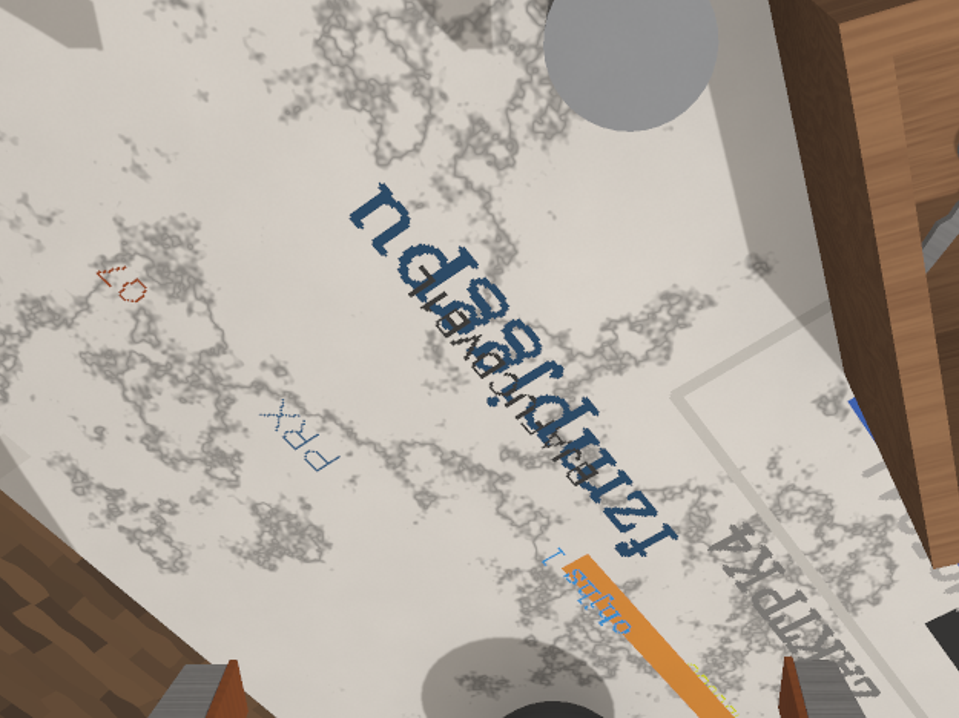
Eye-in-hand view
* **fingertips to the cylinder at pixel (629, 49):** right: 0.8 inches; up: 2.9 inches; forward: 3.5 inches
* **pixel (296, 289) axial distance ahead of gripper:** 5.8 inches
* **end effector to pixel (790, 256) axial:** 5.7 inches
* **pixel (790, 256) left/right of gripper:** right
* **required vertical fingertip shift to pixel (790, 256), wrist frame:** up: 0.3 inches
